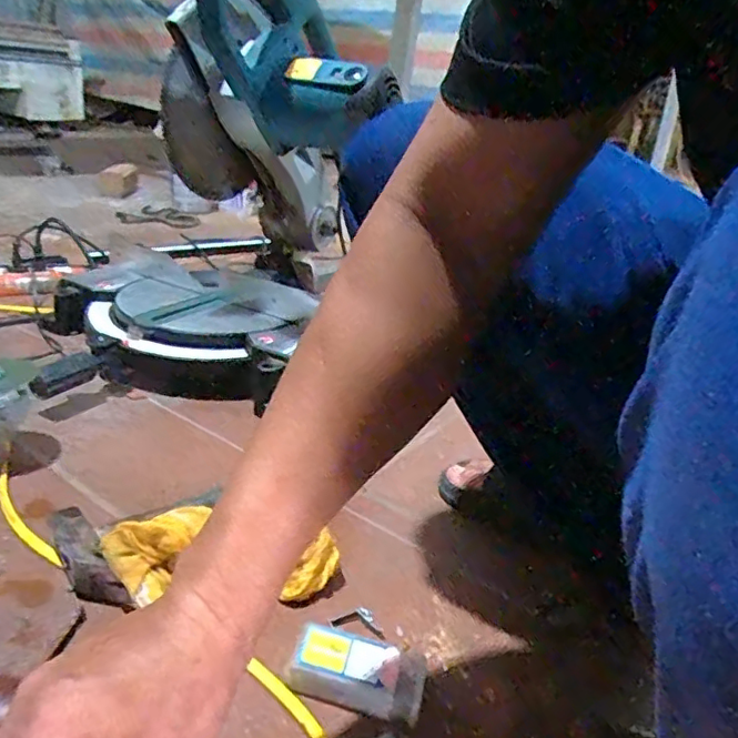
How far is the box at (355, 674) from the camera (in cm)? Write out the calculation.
Edge pixels: (292, 654), (423, 694)
Actual size: about 9.7 cm
Apparent size = sqrt((423 - 292)^2 + (694 - 654)^2) = 137 px
Focal length: about 630 px
Distance = focal length * actual size / apparent size = 630 * 9.7 / 137 = 44.6 cm
